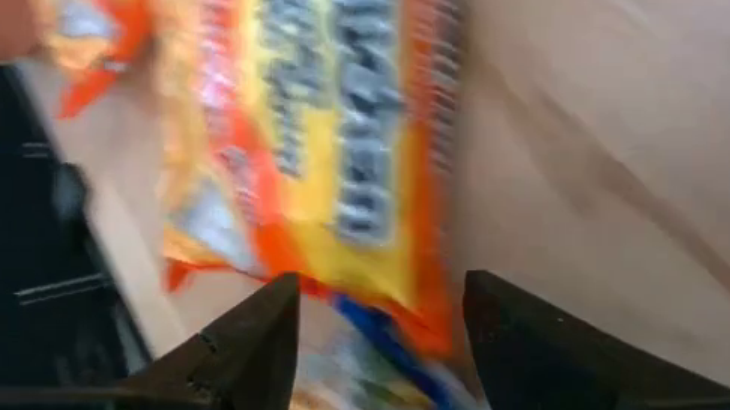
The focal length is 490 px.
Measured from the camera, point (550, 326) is 78 millimetres away.
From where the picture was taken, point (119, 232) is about 272 millimetres away.
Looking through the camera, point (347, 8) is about 104 millimetres away.
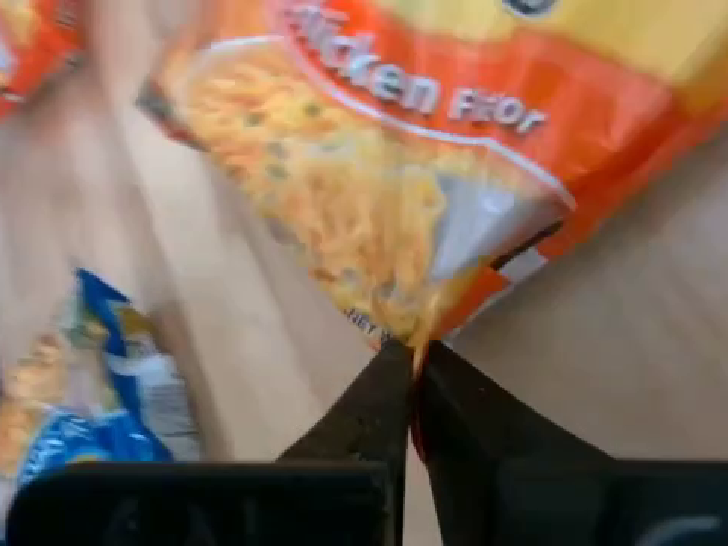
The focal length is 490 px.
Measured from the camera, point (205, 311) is 185 millimetres away.
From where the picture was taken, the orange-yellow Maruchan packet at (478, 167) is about 88 millimetres away.
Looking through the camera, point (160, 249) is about 205 millimetres away.
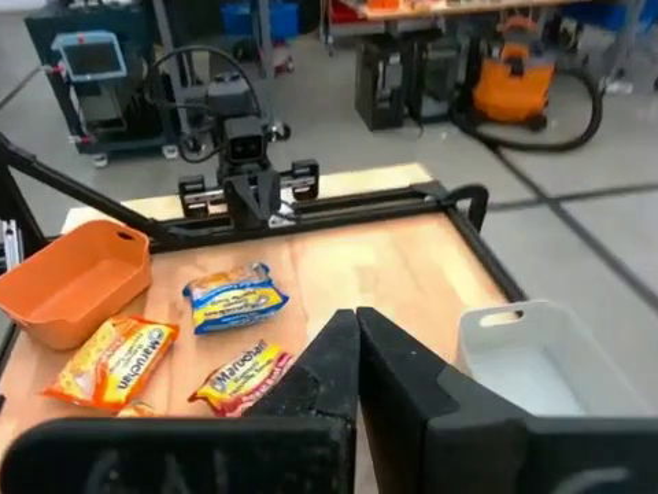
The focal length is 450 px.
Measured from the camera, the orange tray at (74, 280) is 688 millimetres away.
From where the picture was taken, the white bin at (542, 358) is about 581 millimetres away.
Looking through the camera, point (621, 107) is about 3189 millimetres away.
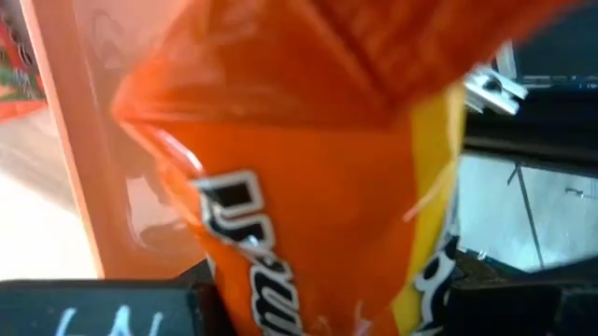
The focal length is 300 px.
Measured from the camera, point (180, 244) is 139 millimetres away.
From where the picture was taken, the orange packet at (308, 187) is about 52 millimetres away.
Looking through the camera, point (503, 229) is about 2435 millimetres away.
